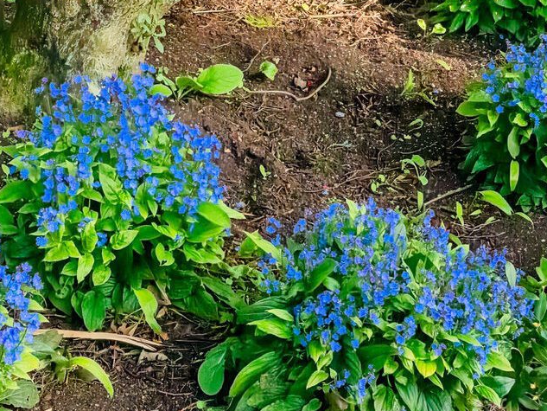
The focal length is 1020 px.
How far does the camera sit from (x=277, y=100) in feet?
14.0

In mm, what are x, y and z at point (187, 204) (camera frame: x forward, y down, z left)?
(3032, -2, 257)

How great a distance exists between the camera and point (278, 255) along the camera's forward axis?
3.09 metres

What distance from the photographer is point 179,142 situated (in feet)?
10.2

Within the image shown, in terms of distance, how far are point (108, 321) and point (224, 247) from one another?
520mm

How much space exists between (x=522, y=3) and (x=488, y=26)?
7.0 inches

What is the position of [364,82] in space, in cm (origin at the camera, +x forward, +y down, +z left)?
(444, -52, -39)

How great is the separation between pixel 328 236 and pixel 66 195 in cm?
79

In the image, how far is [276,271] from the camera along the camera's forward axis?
10.7 ft

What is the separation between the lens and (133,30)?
3790 millimetres

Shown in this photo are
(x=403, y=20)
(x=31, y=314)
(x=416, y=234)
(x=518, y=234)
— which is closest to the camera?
(x=31, y=314)

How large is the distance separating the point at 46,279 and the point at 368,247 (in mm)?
994

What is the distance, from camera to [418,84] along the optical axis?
449cm

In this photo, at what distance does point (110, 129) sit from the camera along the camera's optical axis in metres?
3.05

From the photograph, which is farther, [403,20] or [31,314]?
[403,20]

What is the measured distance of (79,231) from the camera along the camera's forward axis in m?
3.00

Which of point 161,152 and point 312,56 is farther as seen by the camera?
point 312,56

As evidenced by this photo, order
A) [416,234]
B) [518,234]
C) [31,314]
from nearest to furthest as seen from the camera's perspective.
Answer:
[31,314] → [416,234] → [518,234]

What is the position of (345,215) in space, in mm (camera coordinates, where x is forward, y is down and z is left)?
(3120, 32, -216)

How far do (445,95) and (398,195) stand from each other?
0.67 metres

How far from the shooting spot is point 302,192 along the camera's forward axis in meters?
3.90

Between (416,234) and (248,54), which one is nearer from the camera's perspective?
(416,234)

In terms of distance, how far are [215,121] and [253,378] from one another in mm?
1380
